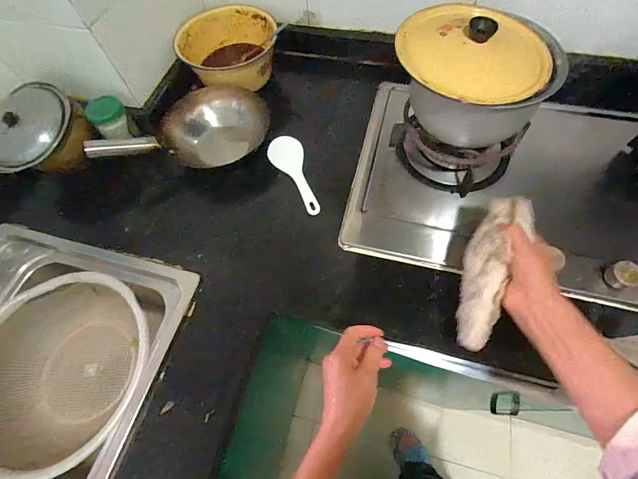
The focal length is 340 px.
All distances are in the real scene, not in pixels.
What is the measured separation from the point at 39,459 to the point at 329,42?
0.918 meters

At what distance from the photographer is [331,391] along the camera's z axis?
36.5cm

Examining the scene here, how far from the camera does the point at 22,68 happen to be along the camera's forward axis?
682mm

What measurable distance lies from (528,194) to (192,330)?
723mm

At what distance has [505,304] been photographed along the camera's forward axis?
390mm

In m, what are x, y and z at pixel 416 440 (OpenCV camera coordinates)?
(0.295, 0.604, 1.054)

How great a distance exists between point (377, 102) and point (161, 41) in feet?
1.497

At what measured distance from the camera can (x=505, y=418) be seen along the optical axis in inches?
41.69

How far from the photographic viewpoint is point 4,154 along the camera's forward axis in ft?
1.938

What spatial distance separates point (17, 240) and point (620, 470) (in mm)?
864

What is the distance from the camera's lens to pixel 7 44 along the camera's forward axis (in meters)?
0.647

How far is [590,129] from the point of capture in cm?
63.7

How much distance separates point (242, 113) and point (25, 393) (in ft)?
1.943

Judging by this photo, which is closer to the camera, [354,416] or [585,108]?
[354,416]

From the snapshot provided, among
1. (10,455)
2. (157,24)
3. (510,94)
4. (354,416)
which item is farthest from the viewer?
(157,24)

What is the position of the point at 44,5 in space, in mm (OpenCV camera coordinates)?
(-537, -458, 667)

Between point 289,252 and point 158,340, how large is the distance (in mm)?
248

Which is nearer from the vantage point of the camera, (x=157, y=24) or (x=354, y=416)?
(x=354, y=416)

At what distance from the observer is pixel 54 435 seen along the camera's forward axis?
1.833 ft

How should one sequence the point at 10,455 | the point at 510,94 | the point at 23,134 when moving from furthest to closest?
the point at 23,134, the point at 10,455, the point at 510,94

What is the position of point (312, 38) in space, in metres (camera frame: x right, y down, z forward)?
(-0.014, -0.446, 0.751)

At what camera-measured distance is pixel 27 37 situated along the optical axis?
66.5cm

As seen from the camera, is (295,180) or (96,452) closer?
(96,452)
